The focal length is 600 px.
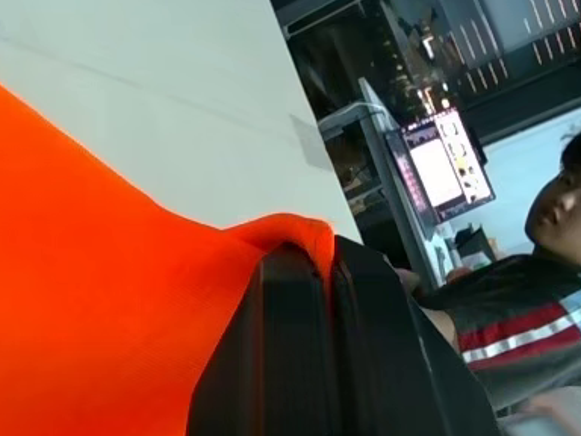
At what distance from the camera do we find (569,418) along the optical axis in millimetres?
126

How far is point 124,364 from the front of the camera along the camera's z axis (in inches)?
4.01

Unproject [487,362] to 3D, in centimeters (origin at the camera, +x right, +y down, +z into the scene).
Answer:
(29.4, 21.6, 90.9)

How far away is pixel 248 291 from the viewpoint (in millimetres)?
78

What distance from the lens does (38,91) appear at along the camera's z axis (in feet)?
0.847

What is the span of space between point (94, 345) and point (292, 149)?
0.507 meters

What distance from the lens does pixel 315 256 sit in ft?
0.280

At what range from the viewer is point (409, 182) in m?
1.404

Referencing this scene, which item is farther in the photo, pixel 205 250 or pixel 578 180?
pixel 578 180

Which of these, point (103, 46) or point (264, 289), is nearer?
point (264, 289)

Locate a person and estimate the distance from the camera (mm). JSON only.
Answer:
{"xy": [565, 259], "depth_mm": 998}

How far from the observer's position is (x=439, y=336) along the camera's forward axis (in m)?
0.071

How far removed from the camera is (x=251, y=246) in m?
0.094

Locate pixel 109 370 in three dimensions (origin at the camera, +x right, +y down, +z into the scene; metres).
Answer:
(-0.032, 0.027, 0.103)

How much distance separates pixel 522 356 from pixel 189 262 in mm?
908

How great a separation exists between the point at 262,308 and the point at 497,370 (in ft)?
3.011

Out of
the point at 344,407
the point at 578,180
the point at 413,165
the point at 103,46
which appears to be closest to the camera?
the point at 344,407
